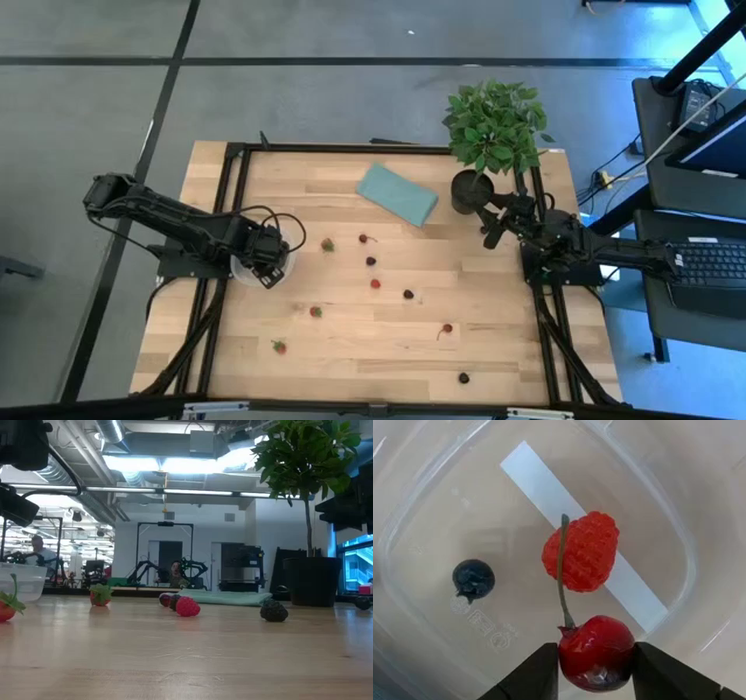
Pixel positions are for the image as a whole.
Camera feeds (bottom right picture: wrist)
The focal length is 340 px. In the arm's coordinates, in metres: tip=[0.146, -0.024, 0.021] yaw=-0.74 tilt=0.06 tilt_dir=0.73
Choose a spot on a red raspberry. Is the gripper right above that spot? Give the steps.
Red raspberry: at (581, 551)
Spot straight below the gripper: (586, 656)
Error right in the image ~ -0.001 m
Error up in the image ~ 0.033 m
Image right, in the arm's axes = (cos(yaw), sin(yaw)) = (cos(-0.74), sin(-0.74)) = (0.738, -0.674)
Image up, in the arm's axes = (-sin(yaw), cos(yaw)) = (0.674, 0.738)
Move = error right * image right + error up * image up = -0.001 * (0.738, -0.674) + 0.033 * (0.674, 0.738) = (0.022, 0.025) m
Goal = tip + move = (0.146, -0.024) + (0.022, 0.025) = (0.168, 0.001) m
Distance to move = sqrt(0.022**2 + 0.025**2) = 0.033 m
Lined up (within 0.02 m)? 0.033 >= 0.02, so no
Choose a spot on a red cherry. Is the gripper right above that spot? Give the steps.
Red cherry: at (597, 648)
Spot straight below the gripper: (586, 656)
Error right in the image ~ 0.002 m
Error up in the image ~ 0.008 m
Image right, in the arm's axes = (cos(yaw), sin(yaw)) = (cos(-0.74), sin(-0.74)) = (0.738, -0.674)
Image up, in the arm's axes = (-sin(yaw), cos(yaw)) = (0.674, 0.738)
Move = error right * image right + error up * image up = 0.002 * (0.738, -0.674) + 0.008 * (0.674, 0.738) = (0.007, 0.005) m
Goal = tip + move = (0.146, -0.024) + (0.007, 0.005) = (0.153, -0.019) m
Distance to move = sqrt(0.007**2 + 0.005**2) = 0.009 m
Lined up (within 0.02 m)? 0.009 < 0.02, so yes
